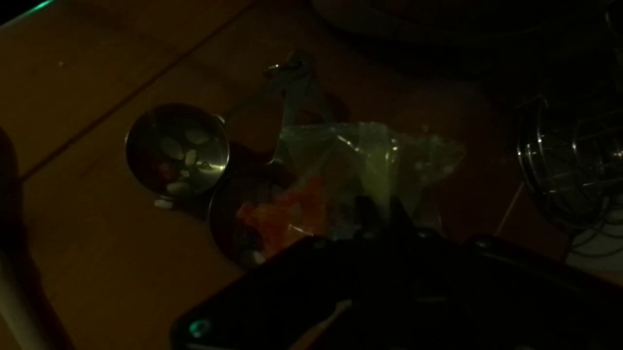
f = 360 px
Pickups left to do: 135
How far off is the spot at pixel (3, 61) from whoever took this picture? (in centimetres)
22.2 centimeters
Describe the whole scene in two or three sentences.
In a very dim photo, round metal measuring cups lie on a brown surface, and the one on the left has small pale pieces in it. A clear plastic bag and something orange-red are near the middle, by the tips of a black gripper. A round wire object is at the right side.
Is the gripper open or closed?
The gripper looks closed, with its tips together at the plastic bag.
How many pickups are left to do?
There are 135 pickups left to do.
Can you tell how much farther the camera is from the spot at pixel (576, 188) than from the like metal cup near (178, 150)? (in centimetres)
13.9 centimeters
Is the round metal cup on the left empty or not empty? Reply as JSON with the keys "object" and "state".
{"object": "left metal cup", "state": "not empty"}
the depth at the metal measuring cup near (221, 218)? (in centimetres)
23.4 centimeters
